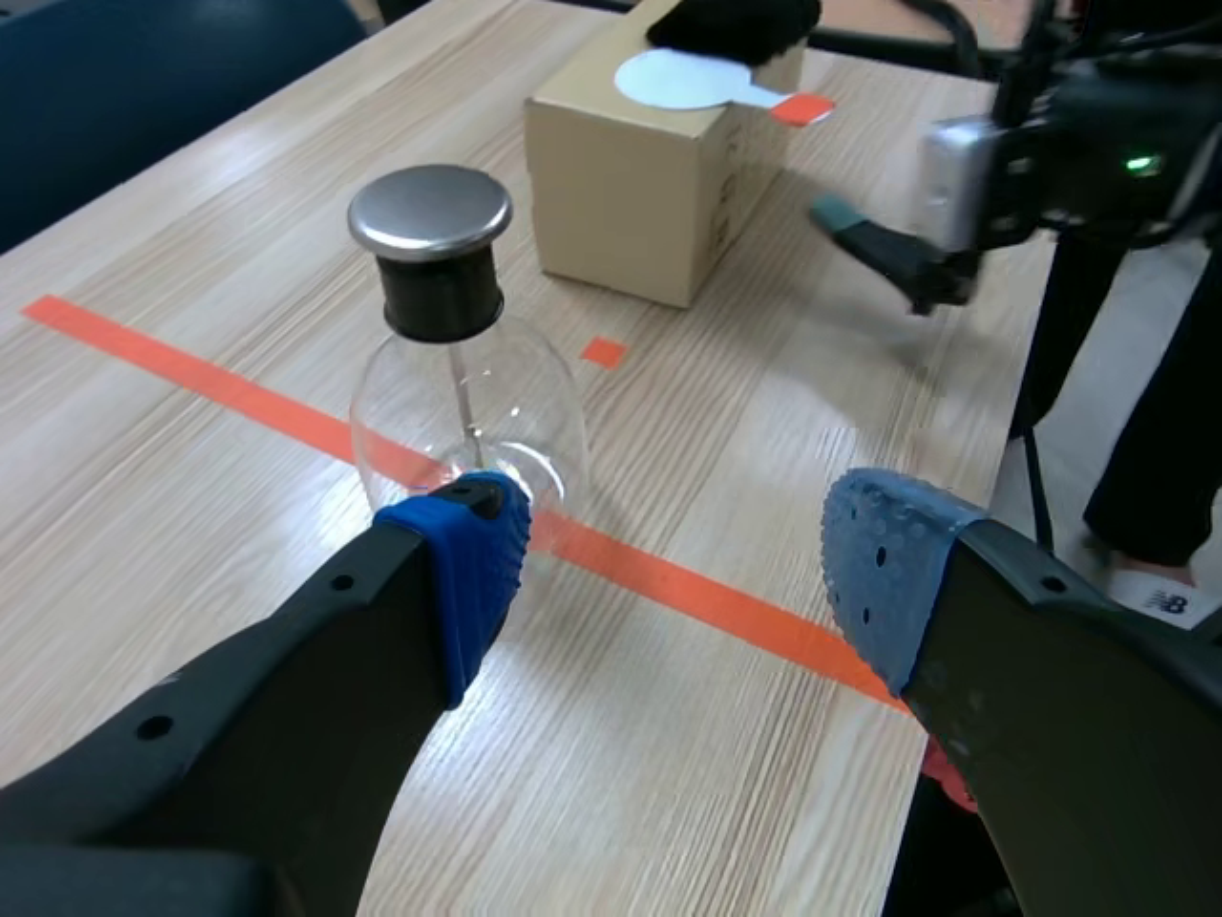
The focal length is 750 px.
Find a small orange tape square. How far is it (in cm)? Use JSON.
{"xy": [799, 109], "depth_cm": 35.9}
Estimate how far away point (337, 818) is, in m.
0.090
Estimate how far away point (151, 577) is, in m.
0.323
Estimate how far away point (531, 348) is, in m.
0.279
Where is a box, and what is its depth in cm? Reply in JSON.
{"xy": [646, 191], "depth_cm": 38.5}
